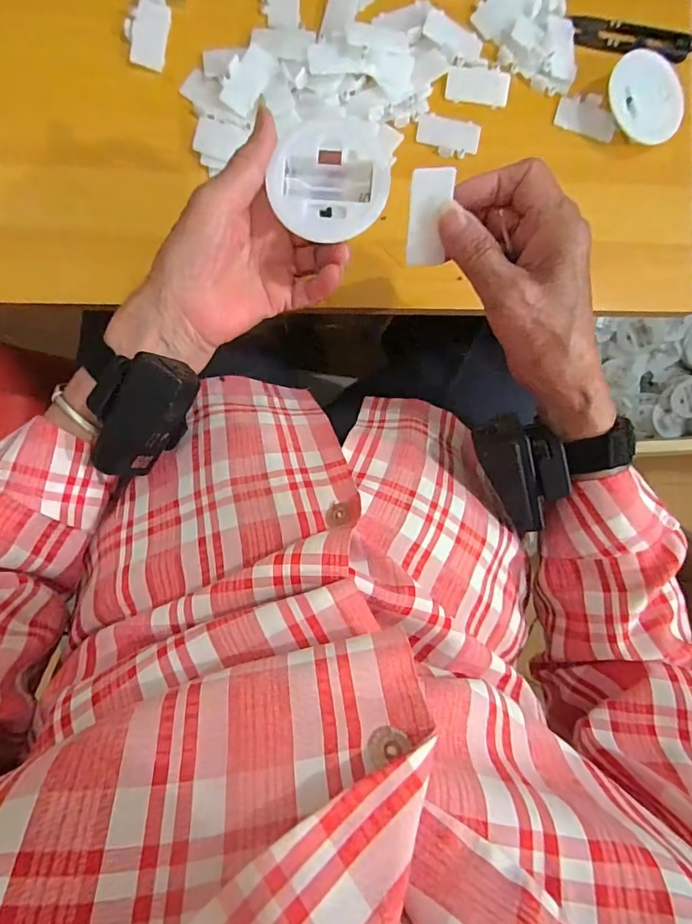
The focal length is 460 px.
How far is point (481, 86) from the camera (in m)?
0.342
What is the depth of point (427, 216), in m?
0.246
